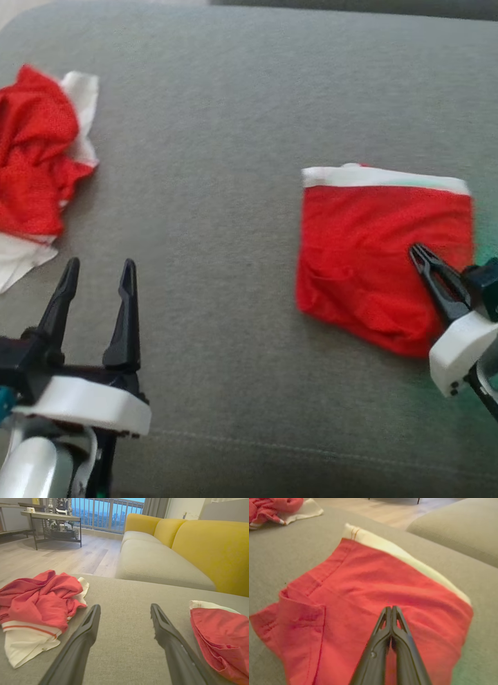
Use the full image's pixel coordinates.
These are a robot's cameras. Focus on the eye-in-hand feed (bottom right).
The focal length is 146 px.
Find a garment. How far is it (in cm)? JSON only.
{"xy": [377, 577], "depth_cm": 13.7}
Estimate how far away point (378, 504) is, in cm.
182.8
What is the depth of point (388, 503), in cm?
192.5
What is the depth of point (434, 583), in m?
0.134
